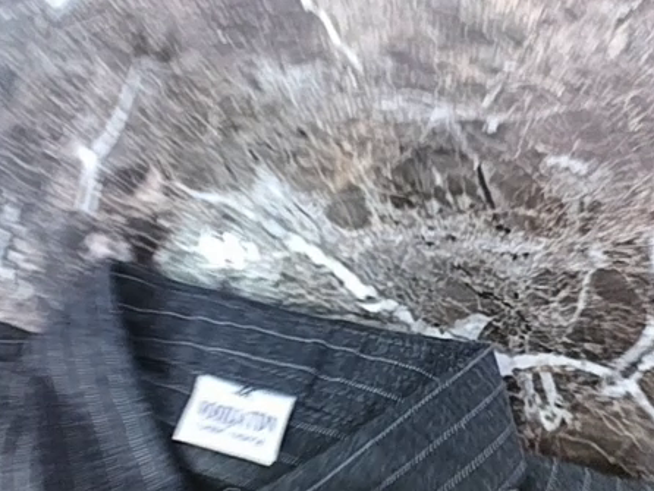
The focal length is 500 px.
<question>Length of the straight line joining the spot at pixel (480,327) and the collar label at pixel (236,419)? Measure in millimetres.</question>
<answer>85 mm</answer>
<question>Say which is more distant from the camera: the spot at pixel (480,327) or the spot at pixel (383,414).</question>
<answer>the spot at pixel (480,327)</answer>
<question>Distance from camera to the spot at pixel (214,126) minus distance to the spot at pixel (135,449): what is it? Measure in millimetres.</question>
<answer>57 mm</answer>
<question>What is the depth value of the collar label at pixel (236,419)? Measure in millimetres.</question>
<answer>146 mm</answer>
<question>Can you measure the spot at pixel (214,126) to the spot at pixel (135,449)? Measure in millimetres.</question>
<answer>126 mm</answer>
<question>Range to the spot at pixel (496,201)? Measure in millimetres.</question>
<answer>168 mm</answer>
